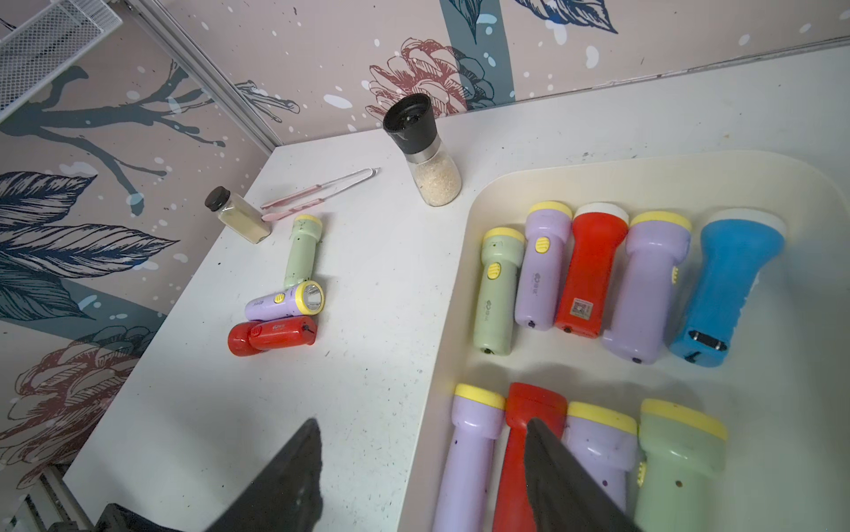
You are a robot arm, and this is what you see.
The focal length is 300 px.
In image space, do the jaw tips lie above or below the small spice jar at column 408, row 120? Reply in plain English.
In the photo, the jaw tips are below the small spice jar at column 408, row 120.

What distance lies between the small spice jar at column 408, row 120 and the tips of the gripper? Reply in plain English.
I estimate 13.1 in.

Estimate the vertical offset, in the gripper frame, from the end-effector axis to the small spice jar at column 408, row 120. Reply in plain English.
It's 2.8 in up in the gripper's frame.

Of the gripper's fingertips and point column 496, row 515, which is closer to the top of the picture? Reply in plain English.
The gripper's fingertips are closer to the top edge than point column 496, row 515.

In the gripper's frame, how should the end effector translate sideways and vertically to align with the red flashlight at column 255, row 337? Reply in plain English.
Move 9.1 in to the left and 6.9 in down.

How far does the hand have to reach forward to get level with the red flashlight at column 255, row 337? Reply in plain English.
Around 10.1 in forward.

